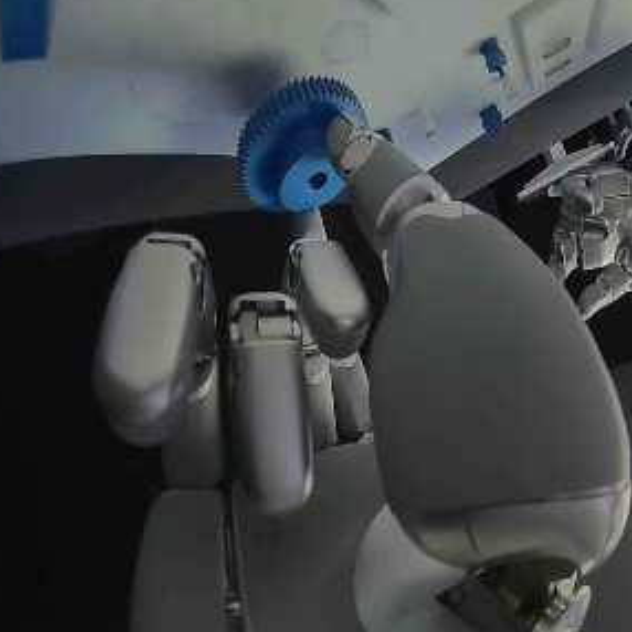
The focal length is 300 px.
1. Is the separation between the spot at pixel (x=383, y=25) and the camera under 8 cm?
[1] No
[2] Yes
1
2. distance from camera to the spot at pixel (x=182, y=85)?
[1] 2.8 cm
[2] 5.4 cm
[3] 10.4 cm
3
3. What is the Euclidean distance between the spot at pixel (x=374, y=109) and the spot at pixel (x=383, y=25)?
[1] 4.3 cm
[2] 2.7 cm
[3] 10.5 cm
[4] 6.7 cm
4
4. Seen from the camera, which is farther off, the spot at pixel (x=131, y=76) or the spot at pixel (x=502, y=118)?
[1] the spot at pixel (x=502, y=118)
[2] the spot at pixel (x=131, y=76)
1
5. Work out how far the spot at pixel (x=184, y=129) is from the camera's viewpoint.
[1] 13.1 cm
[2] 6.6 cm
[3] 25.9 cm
1
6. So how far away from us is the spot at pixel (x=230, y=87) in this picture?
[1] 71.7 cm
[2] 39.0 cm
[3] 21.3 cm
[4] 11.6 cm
4
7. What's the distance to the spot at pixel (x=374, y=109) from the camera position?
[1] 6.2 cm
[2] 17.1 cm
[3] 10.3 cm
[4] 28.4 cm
2
